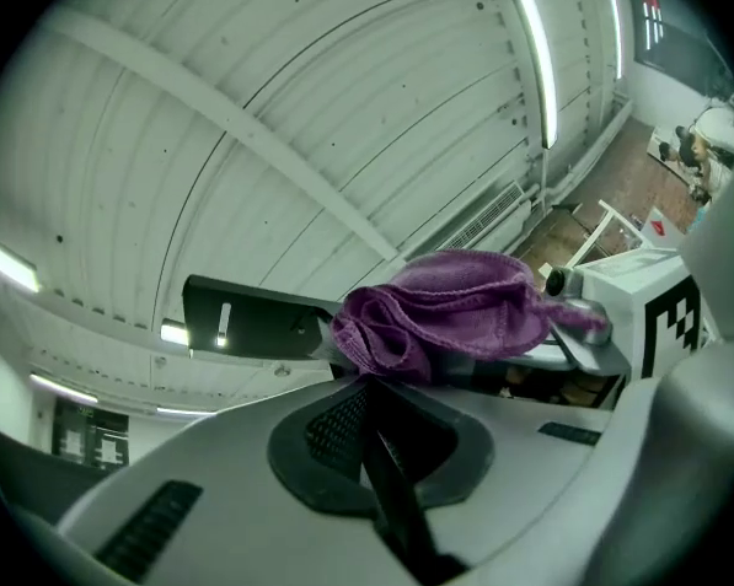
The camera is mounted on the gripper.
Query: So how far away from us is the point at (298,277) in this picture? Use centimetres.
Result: About 146.3 centimetres from the camera.
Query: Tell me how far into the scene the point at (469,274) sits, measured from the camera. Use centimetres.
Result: Approximately 10.6 centimetres.
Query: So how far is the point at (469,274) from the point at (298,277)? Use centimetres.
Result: approx 149.9 centimetres
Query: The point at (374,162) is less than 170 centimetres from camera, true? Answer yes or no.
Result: Yes.
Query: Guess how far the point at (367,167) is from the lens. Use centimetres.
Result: Depth: 103.3 centimetres.
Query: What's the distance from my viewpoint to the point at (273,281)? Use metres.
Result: Maybe 1.394 metres.
